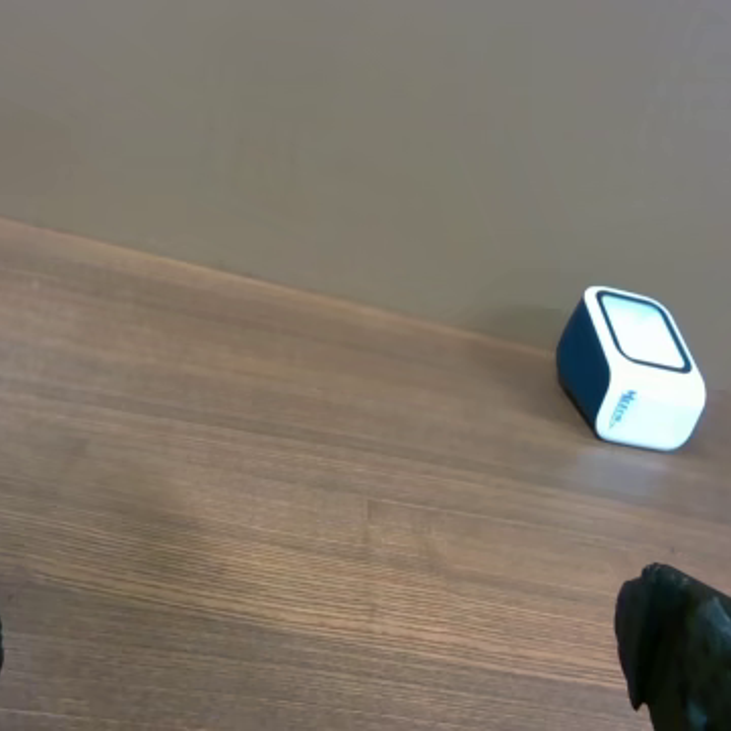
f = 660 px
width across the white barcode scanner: 12 cm
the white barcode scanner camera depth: 51 cm
